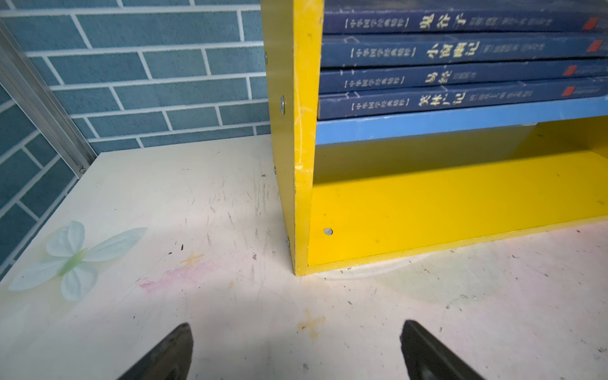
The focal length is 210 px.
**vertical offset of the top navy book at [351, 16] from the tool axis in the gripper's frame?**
11.5 cm up

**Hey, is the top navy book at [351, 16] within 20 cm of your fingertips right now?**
yes

